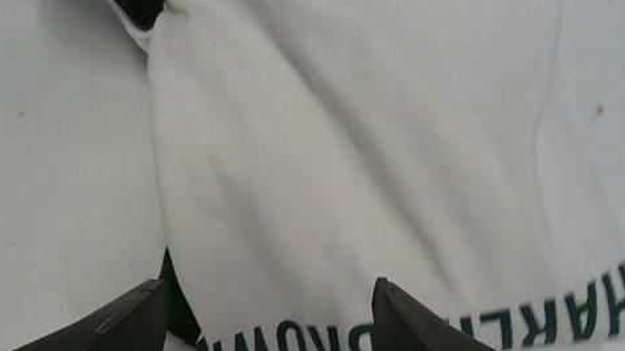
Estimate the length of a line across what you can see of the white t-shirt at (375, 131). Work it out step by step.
Actual size ≈ 19.9 cm
Opposite edges: (158, 167), (565, 101)
Apparent size = √((565 − 158)² + (167 − 101)²) = 412 px
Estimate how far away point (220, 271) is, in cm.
21.8
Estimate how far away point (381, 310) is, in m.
0.142
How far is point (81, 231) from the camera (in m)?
0.254
